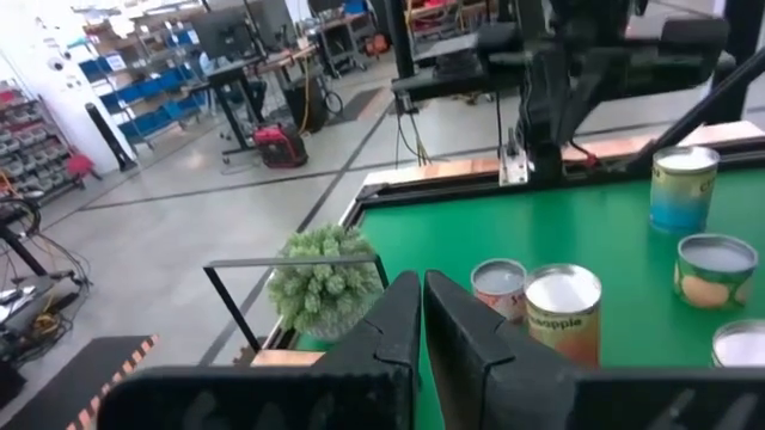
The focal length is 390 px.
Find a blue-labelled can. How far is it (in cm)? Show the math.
Location: (686, 163)
Endpoints: (680, 232), (687, 147)
Apparent span = sqrt((687 - 680)^2 + (232 - 147)^2) = 85 px
True span ≈ 11.2 cm
Depth = focal length * true span / apparent span = 390 * 11.2 / 85 = 51.4 cm
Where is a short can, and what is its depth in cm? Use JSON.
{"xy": [497, 276], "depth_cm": 46.1}
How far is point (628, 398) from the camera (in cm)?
3.6
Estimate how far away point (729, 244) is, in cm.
40.2
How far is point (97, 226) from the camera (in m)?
3.916
